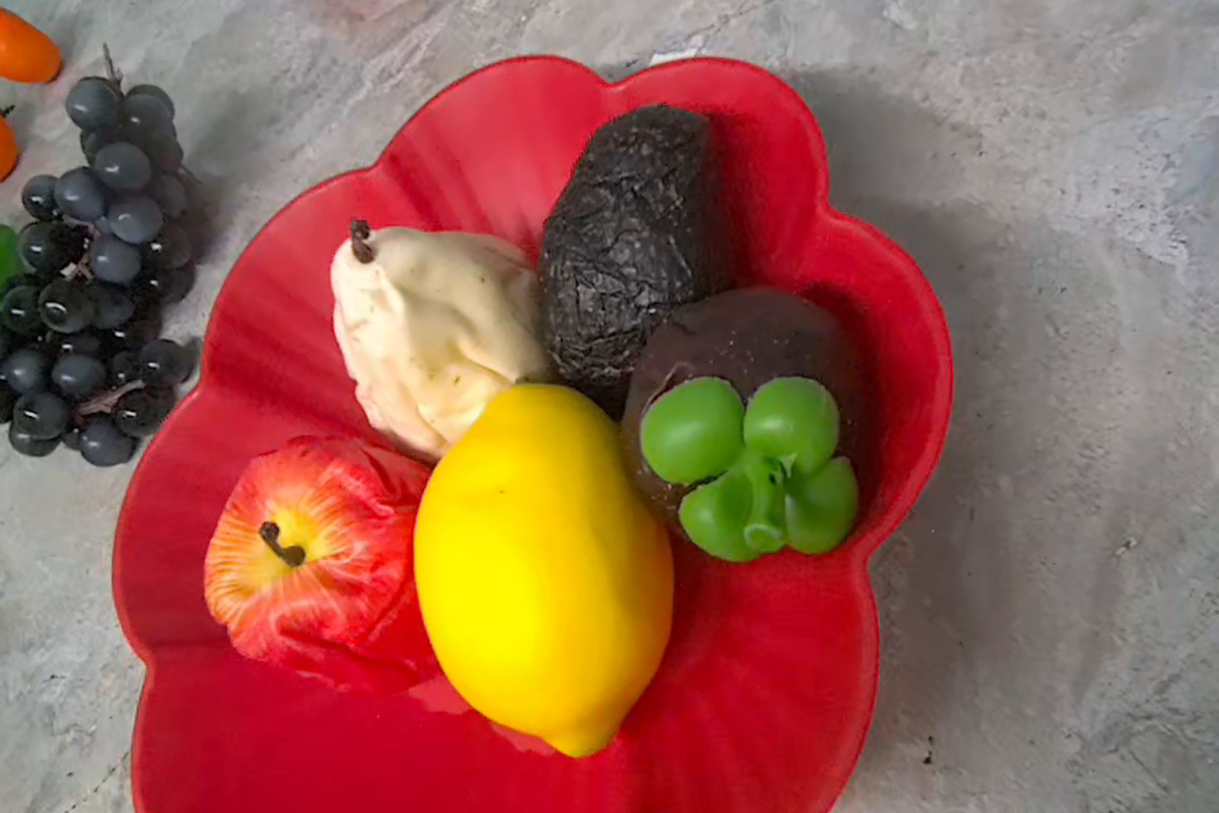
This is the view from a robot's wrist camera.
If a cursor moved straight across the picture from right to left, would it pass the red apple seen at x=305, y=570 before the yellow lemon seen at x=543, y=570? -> no
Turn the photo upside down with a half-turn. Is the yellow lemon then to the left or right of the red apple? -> left
